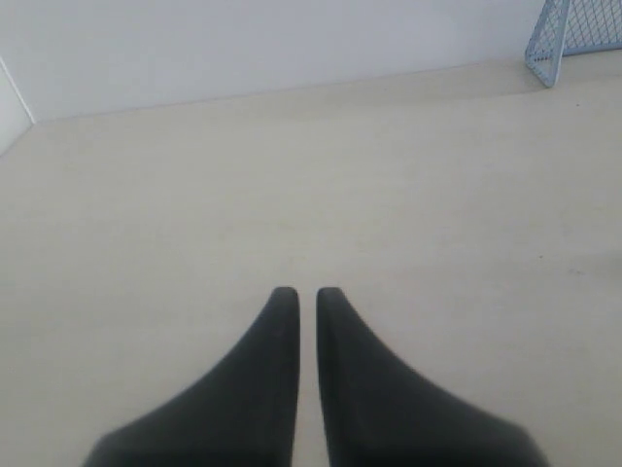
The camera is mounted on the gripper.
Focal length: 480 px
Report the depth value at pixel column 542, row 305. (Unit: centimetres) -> About 31.8 centimetres.
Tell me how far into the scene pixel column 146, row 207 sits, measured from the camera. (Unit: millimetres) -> Pixel column 146, row 207 sits about 488 millimetres away.
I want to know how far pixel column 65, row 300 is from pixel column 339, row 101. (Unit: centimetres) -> It comes to 39.3 centimetres.
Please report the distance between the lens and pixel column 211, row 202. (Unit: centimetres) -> The depth is 47.6 centimetres.
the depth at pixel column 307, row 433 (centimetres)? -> The depth is 27.4 centimetres.
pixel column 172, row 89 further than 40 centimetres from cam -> Yes
